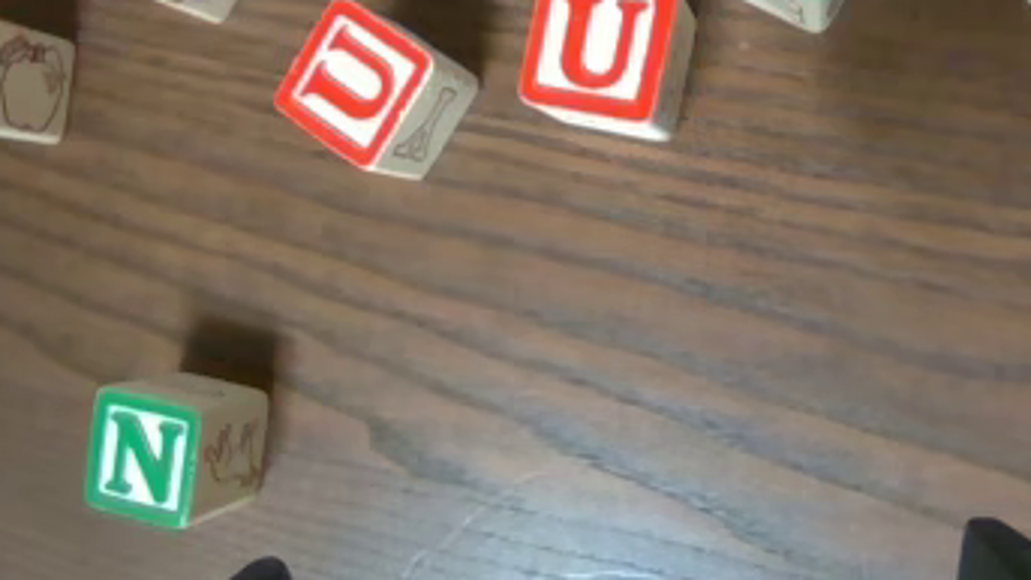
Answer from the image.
Question: What width must the gripper clear to close on the red-lettered wooden cube @ (374,91) (cm)? Just the number.
Answer: 4.0

Question: What's the camera depth reading for the red-lettered wooden cube @ (374,91) (cm)? Just the number.
Answer: 21.8

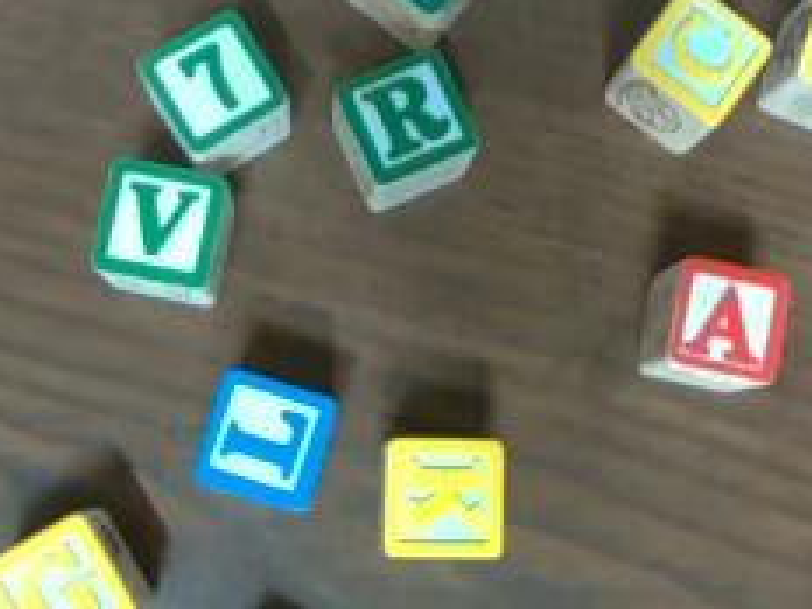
Question: What width must the gripper clear to close on the yellow cube @ (442,470) (cm)? Just the number.
Answer: 3.0

Question: What's the camera depth reading for the yellow cube @ (442,470) (cm)? Just the number.
Answer: 29.0

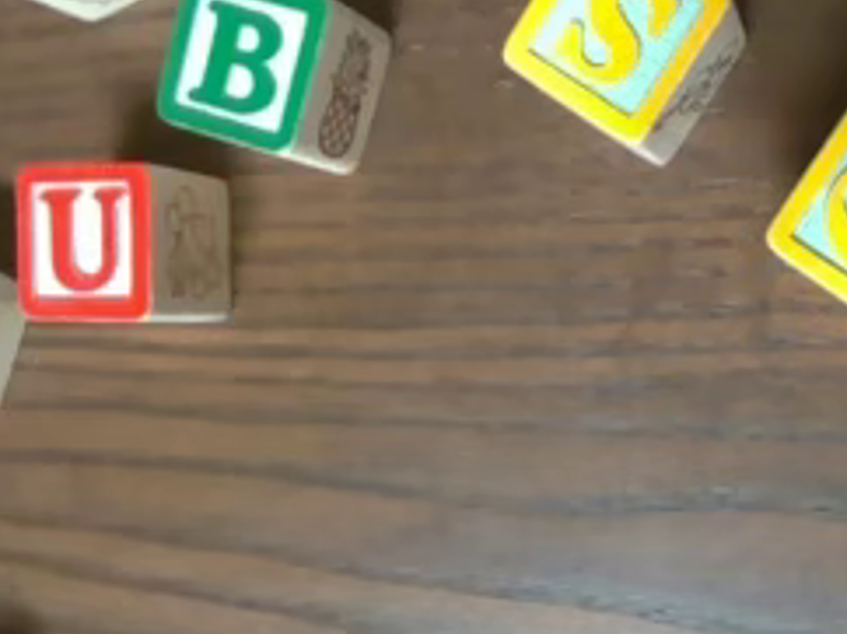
Question: What's the camera depth reading for the yellow-topped cube @ (628,40) (cm)? Just the number.
Answer: 19.1

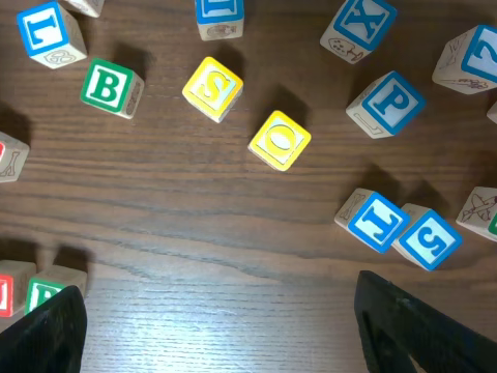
Question: What's the camera depth reading for the yellow cube @ (214,86) (cm)? Just the number.
Answer: 21.6

